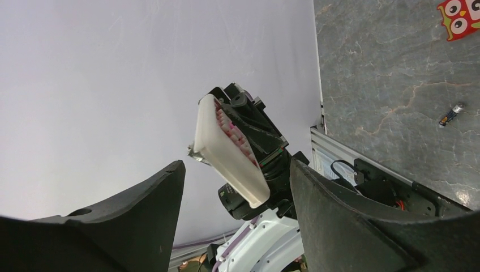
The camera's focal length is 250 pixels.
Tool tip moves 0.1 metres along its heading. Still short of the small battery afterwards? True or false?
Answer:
True
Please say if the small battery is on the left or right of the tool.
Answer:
Right
